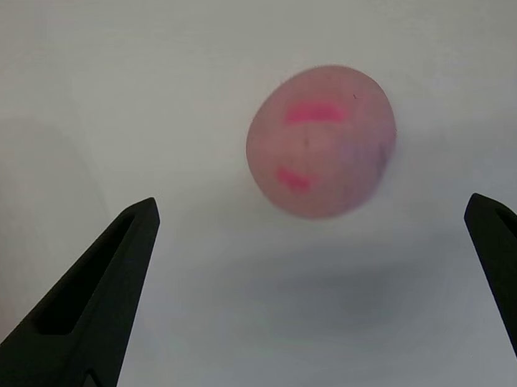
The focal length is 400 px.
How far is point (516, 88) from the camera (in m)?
0.207
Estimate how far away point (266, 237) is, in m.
0.226
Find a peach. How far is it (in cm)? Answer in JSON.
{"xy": [321, 142], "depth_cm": 20.9}
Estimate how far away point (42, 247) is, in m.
0.232
